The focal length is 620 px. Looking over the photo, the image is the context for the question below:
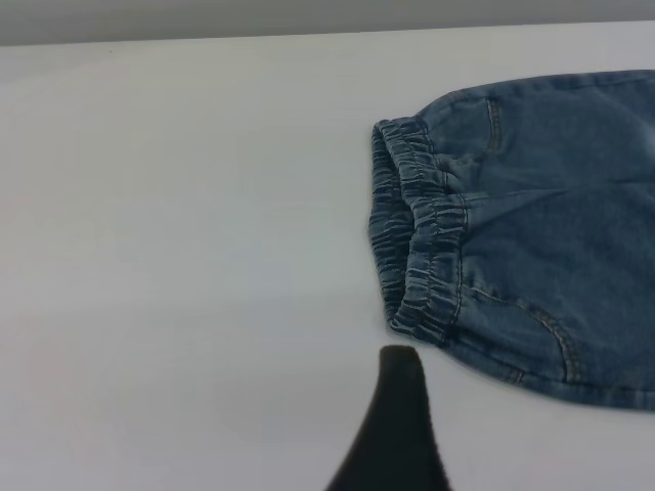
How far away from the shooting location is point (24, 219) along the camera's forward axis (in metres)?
0.557

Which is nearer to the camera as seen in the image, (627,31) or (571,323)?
(571,323)

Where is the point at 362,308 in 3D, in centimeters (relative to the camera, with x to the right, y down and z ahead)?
(2.3, 4.5, 50.4)

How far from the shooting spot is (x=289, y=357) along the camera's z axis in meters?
0.479

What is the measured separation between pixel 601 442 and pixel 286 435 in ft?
0.722

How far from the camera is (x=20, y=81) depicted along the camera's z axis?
667mm

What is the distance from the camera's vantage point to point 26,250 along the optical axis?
53.7cm

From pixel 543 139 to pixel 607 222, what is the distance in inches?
4.31

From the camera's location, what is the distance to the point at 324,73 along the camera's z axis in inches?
26.79

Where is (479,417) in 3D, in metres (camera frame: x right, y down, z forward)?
(0.104, 0.118, 0.451)

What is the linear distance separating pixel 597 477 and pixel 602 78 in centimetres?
42.3

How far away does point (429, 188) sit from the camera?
562 millimetres

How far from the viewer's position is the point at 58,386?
0.464 m

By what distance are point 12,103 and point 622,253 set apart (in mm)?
601

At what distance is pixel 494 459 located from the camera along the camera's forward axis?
434 mm

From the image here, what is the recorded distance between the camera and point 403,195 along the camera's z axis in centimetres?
55.6

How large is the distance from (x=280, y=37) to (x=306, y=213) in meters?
0.264

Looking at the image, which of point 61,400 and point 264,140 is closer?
point 61,400

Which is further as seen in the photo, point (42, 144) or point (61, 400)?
point (42, 144)

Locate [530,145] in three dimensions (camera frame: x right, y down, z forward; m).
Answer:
(0.188, -0.103, 0.605)

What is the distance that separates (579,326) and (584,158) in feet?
0.622
